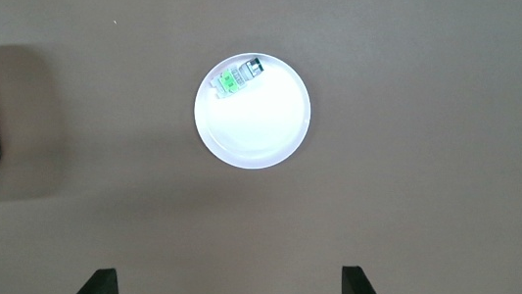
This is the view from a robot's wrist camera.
Tell me whether the hand should shift up or down, as the wrist camera sees it, to point at the small green-and-silver component.
Up, toward the small green-and-silver component.
depth of the small green-and-silver component
The camera is 58.4 centimetres from the small green-and-silver component.
